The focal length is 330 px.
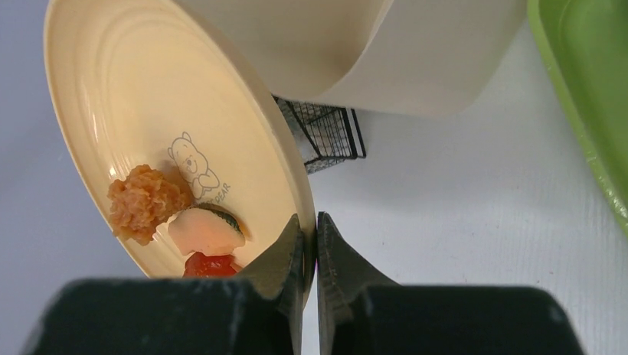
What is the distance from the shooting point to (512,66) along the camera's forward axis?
13.74 inches

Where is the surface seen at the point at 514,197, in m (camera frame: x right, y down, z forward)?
(0.217, 0.022, 0.355)

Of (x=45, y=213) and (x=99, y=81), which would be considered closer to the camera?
(x=99, y=81)

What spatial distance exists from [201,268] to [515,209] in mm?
327

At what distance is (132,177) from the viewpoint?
0.186 meters

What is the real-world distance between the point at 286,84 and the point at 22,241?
0.647 meters

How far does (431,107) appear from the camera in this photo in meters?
0.335

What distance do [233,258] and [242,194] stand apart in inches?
1.81

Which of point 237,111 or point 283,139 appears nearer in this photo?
point 283,139

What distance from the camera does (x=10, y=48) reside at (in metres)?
0.571

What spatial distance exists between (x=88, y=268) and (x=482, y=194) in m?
0.745

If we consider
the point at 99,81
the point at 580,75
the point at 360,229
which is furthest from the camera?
the point at 360,229

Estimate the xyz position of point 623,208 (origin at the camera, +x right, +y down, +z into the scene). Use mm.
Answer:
(232, 23, 245)

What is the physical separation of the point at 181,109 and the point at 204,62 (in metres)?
0.034

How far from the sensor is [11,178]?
590 millimetres

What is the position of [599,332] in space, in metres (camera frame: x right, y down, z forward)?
(0.276, 0.150, 0.316)

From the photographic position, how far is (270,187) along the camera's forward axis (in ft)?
0.513

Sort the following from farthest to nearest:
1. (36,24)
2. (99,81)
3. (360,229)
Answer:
(36,24)
(360,229)
(99,81)

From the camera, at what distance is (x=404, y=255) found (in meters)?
0.439

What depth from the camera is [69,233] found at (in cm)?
65.1

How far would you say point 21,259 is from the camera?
61.1cm

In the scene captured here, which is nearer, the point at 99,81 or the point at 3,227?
the point at 99,81

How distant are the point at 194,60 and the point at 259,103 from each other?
2.18 inches
